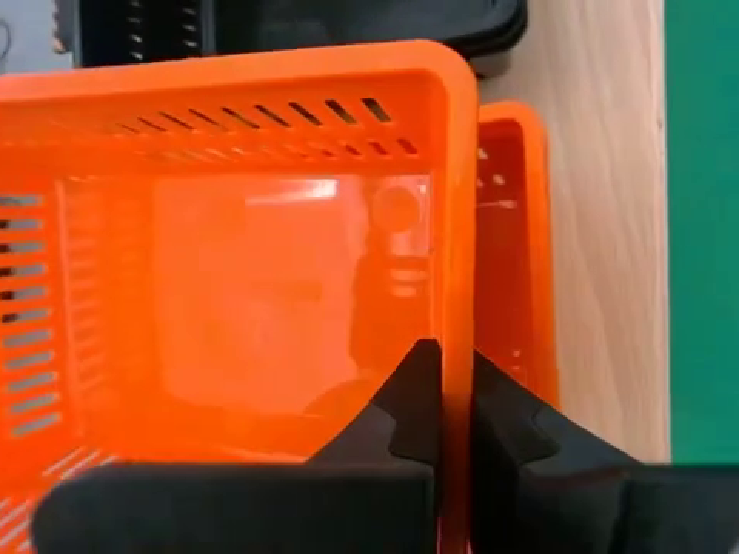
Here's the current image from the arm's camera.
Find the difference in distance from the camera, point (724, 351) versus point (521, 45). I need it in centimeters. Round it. about 9cm
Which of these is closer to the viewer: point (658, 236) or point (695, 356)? point (658, 236)
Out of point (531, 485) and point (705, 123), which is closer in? point (531, 485)
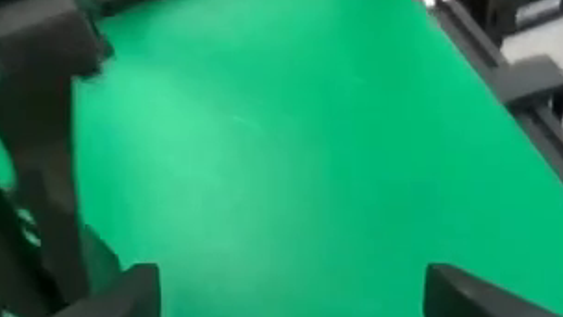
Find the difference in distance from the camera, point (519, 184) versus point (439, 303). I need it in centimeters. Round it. about 21cm
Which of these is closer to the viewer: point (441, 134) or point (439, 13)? point (441, 134)
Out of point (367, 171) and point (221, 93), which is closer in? point (367, 171)
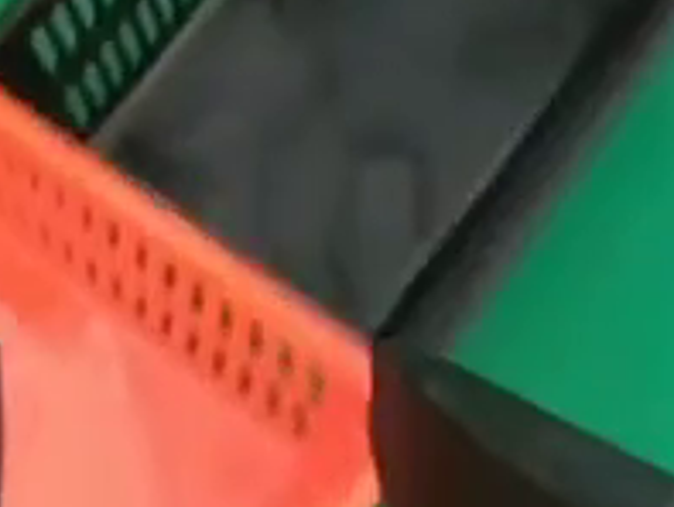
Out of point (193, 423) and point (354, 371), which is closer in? point (354, 371)
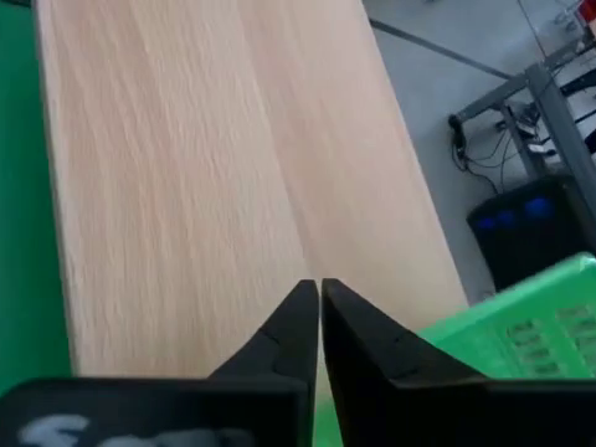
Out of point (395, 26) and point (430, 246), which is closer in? point (430, 246)
